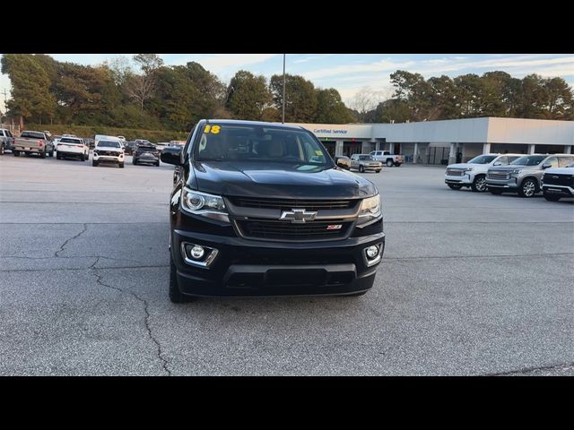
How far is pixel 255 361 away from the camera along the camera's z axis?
3.30 metres

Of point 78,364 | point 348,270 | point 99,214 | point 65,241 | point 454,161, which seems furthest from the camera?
point 454,161

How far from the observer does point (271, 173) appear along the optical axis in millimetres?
4109

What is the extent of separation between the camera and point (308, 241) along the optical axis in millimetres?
3672

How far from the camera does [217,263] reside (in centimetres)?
355

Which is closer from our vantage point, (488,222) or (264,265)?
(264,265)

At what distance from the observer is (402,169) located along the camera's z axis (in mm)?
45969

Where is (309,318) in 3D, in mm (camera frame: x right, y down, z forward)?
(220, 998, 4176)

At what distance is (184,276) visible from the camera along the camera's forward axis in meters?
3.70

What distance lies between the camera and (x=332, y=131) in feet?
234

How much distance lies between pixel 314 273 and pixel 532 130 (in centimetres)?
5663

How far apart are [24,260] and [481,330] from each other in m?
5.55

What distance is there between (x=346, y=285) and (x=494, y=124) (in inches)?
2057

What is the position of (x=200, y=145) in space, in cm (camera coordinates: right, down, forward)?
(-102, -82, 511)

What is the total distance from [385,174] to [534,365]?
3417cm

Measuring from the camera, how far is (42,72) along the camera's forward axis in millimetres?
78375

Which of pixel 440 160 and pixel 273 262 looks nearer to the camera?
pixel 273 262

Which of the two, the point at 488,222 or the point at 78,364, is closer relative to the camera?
the point at 78,364

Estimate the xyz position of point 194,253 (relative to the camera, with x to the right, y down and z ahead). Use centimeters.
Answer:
(-78, 33, 362)

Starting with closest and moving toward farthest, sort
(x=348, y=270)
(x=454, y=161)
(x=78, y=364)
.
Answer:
1. (x=78, y=364)
2. (x=348, y=270)
3. (x=454, y=161)

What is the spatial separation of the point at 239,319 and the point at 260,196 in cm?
124

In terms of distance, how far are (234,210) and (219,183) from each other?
0.30m

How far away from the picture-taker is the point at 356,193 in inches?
156
